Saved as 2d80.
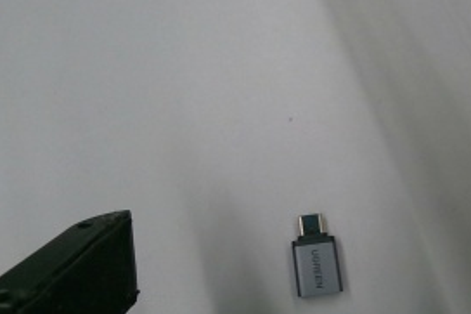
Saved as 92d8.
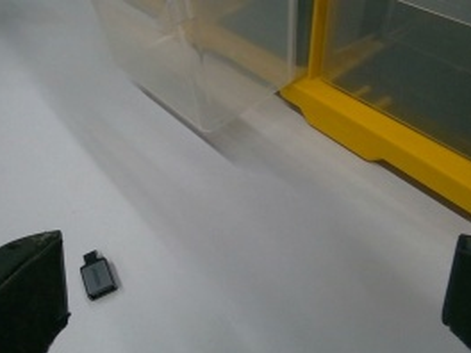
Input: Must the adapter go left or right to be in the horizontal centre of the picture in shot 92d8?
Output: right
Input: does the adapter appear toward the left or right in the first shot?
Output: right
